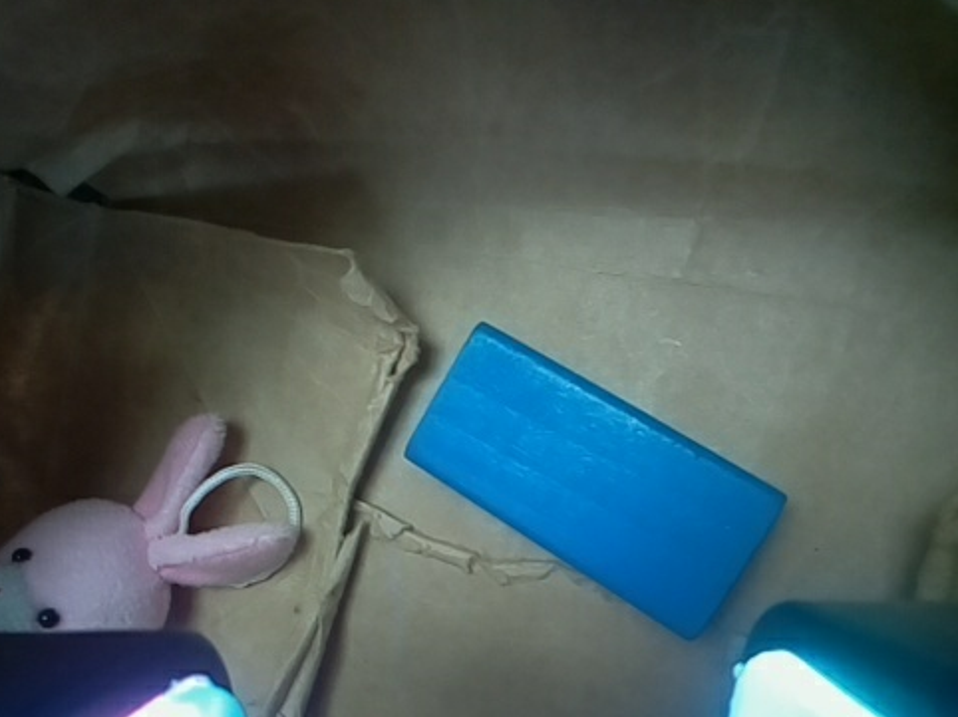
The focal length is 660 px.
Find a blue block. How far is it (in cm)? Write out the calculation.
Location: (597, 475)
Edges: (437, 388), (744, 572)
Size in pixels = sqrt((744 - 437)^2 + (572 - 388)^2) = 358 px
Physical size ≈ 6.3 cm
Distance = focal length * physical size / size in pixels = 660 * 6.3 / 358 = 11.6 cm
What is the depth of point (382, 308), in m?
0.125
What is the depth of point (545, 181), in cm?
13.1
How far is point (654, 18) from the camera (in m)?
0.104
